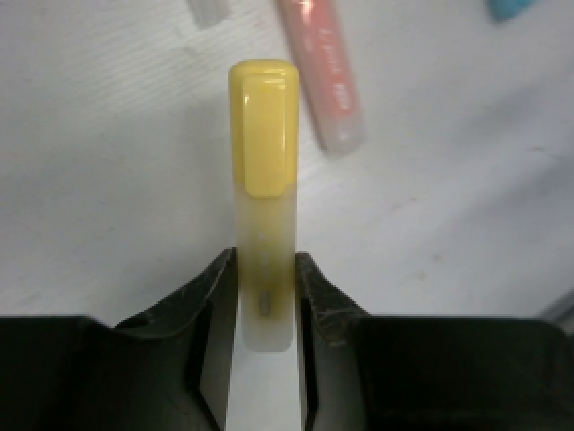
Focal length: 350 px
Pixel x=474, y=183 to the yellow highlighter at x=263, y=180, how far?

18.6 centimetres

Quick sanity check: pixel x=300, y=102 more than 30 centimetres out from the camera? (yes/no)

no

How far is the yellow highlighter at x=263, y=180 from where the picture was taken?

12.4 centimetres

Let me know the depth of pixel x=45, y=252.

16.3 centimetres

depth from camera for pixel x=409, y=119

21.2 centimetres

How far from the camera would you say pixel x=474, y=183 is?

24.4 centimetres

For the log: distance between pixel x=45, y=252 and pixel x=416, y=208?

21.2 centimetres

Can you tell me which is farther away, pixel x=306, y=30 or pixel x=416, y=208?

pixel x=416, y=208

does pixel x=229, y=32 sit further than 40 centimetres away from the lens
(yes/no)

no

